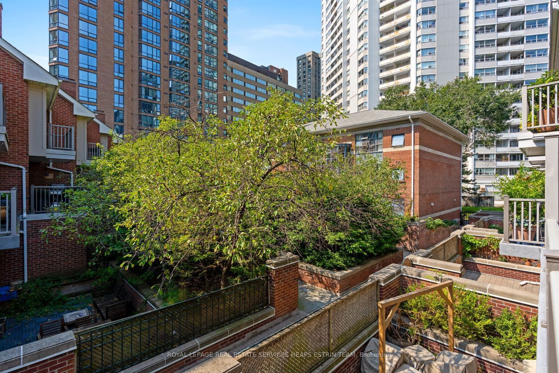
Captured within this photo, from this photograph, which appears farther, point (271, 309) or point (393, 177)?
point (393, 177)

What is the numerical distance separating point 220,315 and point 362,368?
3206 millimetres

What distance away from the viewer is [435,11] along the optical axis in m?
44.8

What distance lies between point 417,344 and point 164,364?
546 centimetres

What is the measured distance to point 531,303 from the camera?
5.69m

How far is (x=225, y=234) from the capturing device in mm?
5402

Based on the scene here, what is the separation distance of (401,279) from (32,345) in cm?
773

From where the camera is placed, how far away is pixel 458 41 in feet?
149

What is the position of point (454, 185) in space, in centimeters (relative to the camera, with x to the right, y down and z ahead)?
(1408, -8, 2125)

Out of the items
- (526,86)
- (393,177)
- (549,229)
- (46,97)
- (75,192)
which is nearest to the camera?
(549,229)

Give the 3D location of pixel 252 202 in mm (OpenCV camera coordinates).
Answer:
(-540, 314, 5266)

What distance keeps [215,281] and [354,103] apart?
5329 centimetres

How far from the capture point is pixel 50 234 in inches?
346

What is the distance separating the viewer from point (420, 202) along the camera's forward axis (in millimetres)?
15484

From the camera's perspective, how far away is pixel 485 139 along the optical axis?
27375 millimetres

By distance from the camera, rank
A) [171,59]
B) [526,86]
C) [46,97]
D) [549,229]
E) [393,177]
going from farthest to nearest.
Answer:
[171,59], [393,177], [46,97], [526,86], [549,229]

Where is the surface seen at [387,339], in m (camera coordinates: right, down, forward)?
(2.68, 3.81, 6.55)

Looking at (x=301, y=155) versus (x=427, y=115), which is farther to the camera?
(x=427, y=115)

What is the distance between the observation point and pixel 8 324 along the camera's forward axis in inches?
256

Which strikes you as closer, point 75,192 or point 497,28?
point 75,192

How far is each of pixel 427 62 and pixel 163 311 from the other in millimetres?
54141

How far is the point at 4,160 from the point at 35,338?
6.12m

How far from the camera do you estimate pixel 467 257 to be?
11625 mm
